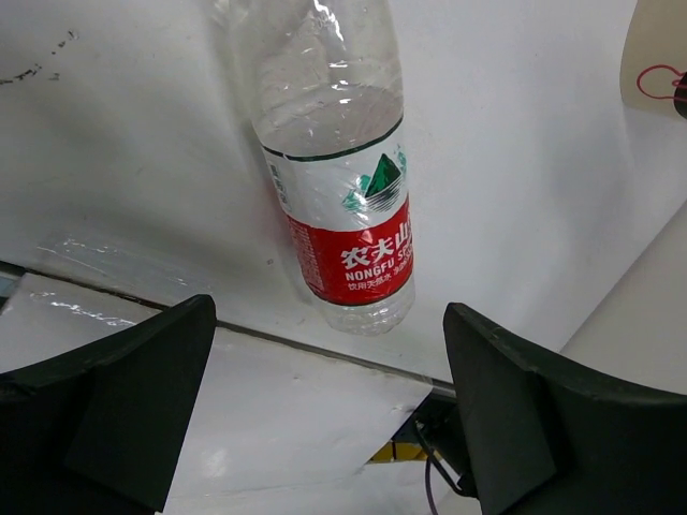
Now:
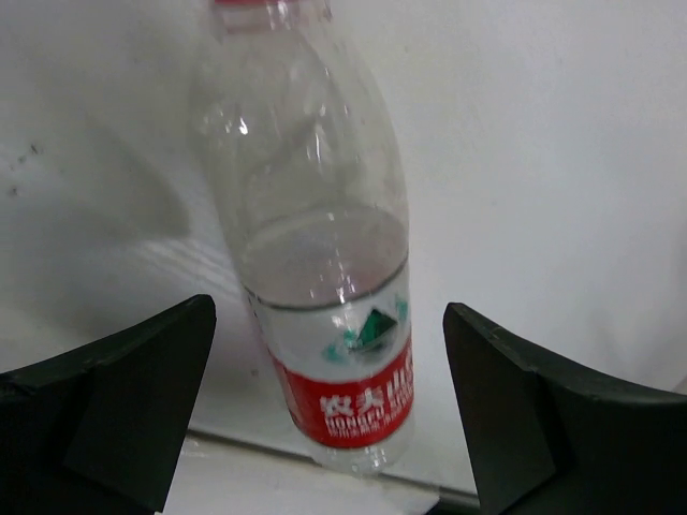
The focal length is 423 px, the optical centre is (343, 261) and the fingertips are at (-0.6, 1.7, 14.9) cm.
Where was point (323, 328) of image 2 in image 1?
[342, 177]
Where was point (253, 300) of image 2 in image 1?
[279, 161]
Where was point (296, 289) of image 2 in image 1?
[316, 142]
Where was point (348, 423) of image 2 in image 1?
[365, 273]
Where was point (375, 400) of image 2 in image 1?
[387, 250]
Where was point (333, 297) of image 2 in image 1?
[348, 146]
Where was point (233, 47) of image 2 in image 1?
out of view
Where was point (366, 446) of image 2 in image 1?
[379, 301]
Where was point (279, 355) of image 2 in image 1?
[303, 214]
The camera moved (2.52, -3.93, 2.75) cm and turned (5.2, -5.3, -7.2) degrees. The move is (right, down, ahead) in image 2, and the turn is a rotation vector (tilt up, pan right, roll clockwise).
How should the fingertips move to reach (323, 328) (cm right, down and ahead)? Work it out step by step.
Same point in image 1: (342, 177)
Lens distortion: small
Without the rotation = (342, 177) rotated by (-5.2, 5.3, 7.2) degrees = (389, 219)
Disparity in y = 219 − 328 = -109 px
Pixels from centre = 219 − 261 = -42 px
Depth = (focal length × move down − pixels from centre × move ahead) / disparity = (423 × (-3.93) − (-42) × 2.75) / (-109) = (-1662.39 − (-115.5)) / (-109) = -1546.89 / (-109) = 14.2 cm
Right of the camera = (x − centre x) × depth / focal length = (323 − 343) × 14.2 / 423 = -0.7 cm
Down from the camera = (y − centre y) × depth / focal length = (328 − 261) × 14.2 / 423 = 2.2 cm
From the fingertips = (right, down, depth) − fingertips = (-0.7, 2.2, 14.2) − (-0.6, 1.7, 14.9) = (-0.1, 0.5, -0.7) cm
Between the fingers? yes
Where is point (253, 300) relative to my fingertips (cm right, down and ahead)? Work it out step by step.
Same point in image 1: (279, 161)
Lens distortion: small
Without the rotation = (279, 161) rotated by (-5.2, 5.3, 7.2) degrees = (330, 197)
Disparity in y = 197 − 300 = -103 px
Pixels from centre = 197 − 261 = -64 px
Depth = (focal length × move down − pixels from centre × move ahead) / disparity = (423 × (-3.93) − (-64) × 2.75) / (-103) = (-1662.39 − (-176)) / (-103) = -1486.39 / (-103) = 14.4 cm
Right of the camera = (x − centre x) × depth / focal length = (253 − 343) × 14.4 / 423 = -3.1 cm
Down from the camera = (y − centre y) × depth / focal length = (300 − 261) × 14.4 / 423 = 1.3 cm
From the fingertips = (right, down, depth) − fingertips = (-3.1, 1.3, 14.4) − (-0.6, 1.7, 14.9) = (-2.5, -0.4, -0.5) cm
Between the fingers? maybe
